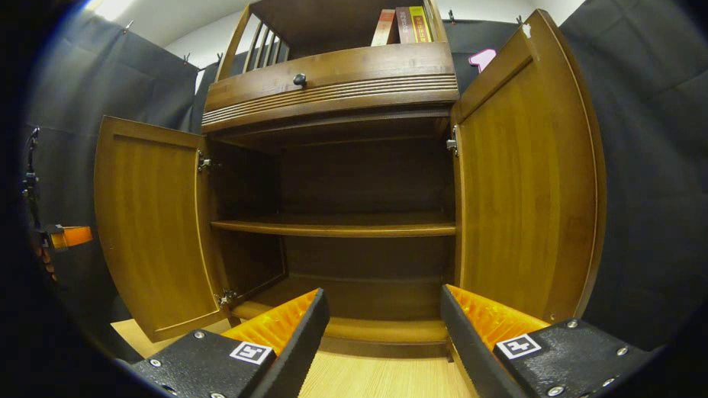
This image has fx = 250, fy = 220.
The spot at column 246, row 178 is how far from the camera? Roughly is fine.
69 centimeters
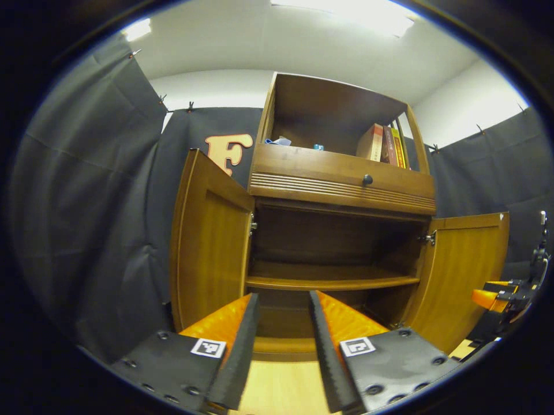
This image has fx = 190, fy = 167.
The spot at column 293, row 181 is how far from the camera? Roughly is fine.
37 centimeters
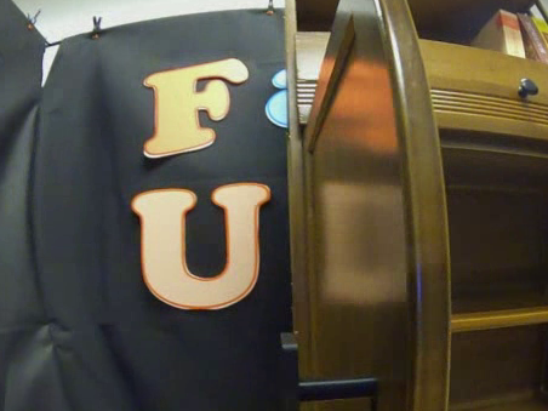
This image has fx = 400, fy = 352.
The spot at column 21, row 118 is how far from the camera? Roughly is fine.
85 centimeters
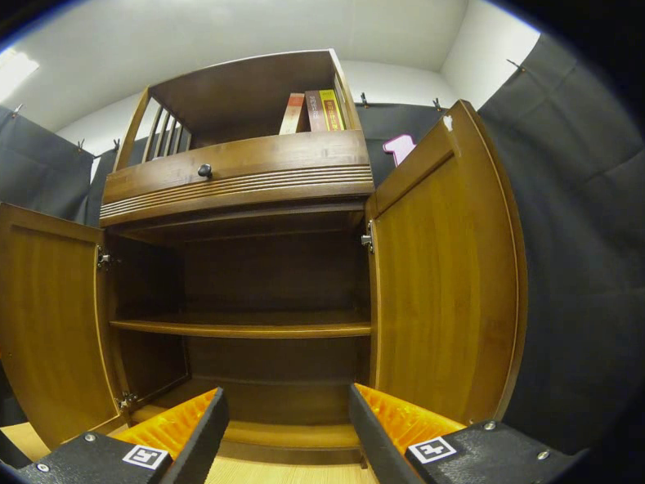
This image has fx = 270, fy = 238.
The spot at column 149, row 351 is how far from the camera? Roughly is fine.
55 centimeters
